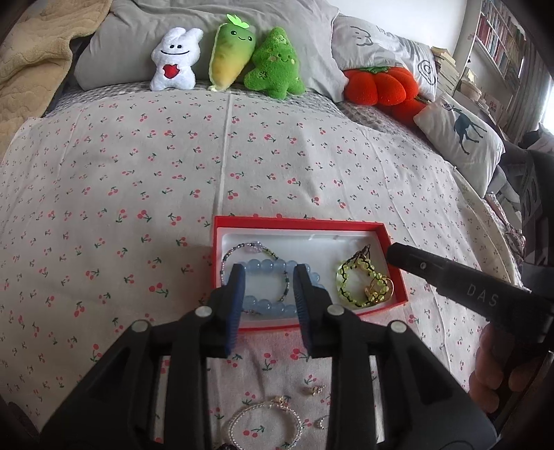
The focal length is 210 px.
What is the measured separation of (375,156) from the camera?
381 mm

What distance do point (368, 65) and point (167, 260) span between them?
90.1cm

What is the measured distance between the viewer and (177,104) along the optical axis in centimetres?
30.4

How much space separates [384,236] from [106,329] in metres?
0.291

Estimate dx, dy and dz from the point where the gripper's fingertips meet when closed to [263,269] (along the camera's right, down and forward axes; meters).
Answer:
(-0.003, 0.007, 0.042)

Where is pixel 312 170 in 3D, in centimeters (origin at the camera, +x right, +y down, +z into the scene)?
(6.7, -7.1, 30.7)

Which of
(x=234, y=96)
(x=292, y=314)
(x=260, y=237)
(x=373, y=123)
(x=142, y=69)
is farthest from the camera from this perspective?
(x=373, y=123)

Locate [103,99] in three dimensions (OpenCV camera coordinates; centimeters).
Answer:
(-32.2, -23.2, 27.5)

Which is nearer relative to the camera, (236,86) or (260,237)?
(260,237)

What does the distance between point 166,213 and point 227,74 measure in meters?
0.393

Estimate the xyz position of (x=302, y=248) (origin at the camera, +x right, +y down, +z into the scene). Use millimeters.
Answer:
(32, 28, 197)

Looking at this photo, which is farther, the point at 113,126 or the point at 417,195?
the point at 417,195

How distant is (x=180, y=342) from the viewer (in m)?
0.059

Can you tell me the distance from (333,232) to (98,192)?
28.7cm

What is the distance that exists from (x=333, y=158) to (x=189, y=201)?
0.245m

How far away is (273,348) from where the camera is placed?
0.546 ft

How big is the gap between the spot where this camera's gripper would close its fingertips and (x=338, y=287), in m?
0.088

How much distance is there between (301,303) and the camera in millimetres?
93

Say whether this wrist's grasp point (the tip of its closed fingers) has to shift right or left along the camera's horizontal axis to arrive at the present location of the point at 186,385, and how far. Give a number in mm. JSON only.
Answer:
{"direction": "left", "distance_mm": 22}

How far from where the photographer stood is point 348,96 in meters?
0.645

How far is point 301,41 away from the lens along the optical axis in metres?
0.456

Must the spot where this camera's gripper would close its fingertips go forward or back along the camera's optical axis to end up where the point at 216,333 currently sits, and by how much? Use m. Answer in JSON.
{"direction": "back", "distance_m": 0.061}

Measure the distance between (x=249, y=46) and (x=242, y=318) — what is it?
0.558 m

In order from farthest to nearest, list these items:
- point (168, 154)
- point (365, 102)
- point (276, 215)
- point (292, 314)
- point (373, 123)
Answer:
point (365, 102), point (373, 123), point (168, 154), point (276, 215), point (292, 314)

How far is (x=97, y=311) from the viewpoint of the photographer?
0.444 ft

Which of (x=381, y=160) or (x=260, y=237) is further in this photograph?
(x=381, y=160)

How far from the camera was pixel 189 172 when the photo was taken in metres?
0.270
